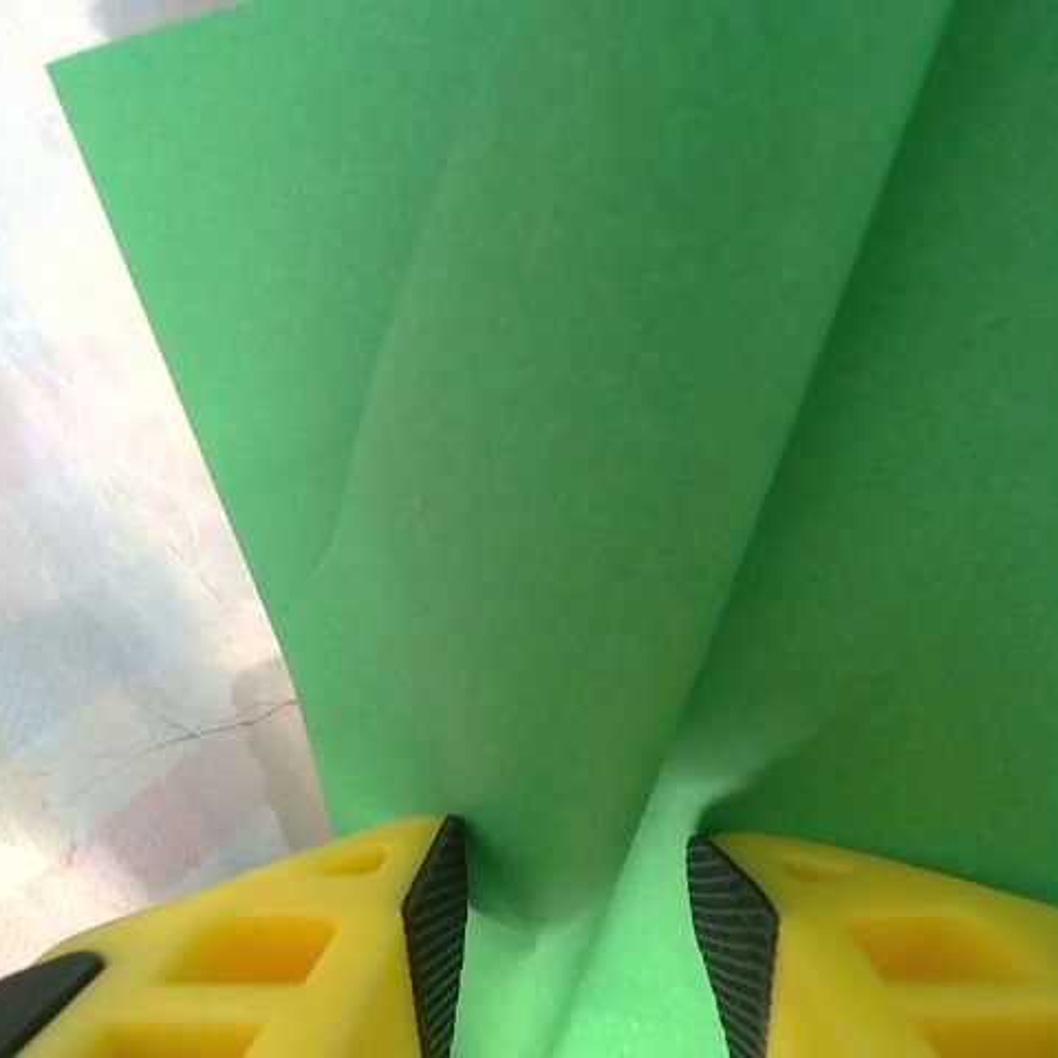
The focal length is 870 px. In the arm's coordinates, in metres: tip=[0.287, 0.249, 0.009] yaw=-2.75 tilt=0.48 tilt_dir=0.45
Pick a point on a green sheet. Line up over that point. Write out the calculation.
Green sheet: pixel (737, 413)
Going straight down, the gripper lands at: (591, 858)
Error right in the image: about 0.013 m
Error up in the image: about 0.052 m
Image right, in the arm's axes = (cos(yaw), sin(yaw)) = (cos(-2.75), sin(-2.75)) = (-0.924, -0.382)
Image up, in the arm's axes = (-sin(yaw), cos(yaw)) = (0.382, -0.924)
Move = error right * image right + error up * image up = 0.013 * (-0.924, -0.382) + 0.052 * (0.382, -0.924) = (0.008, -0.053) m
Target = tip + move = (0.287, 0.249) + (0.008, -0.053) = (0.295, 0.196) m
Distance to move = sqrt(0.008^2 + (-0.053)^2) = 0.054 m
Already lined up (within 0.02 m)? 0.054 >= 0.02, so no
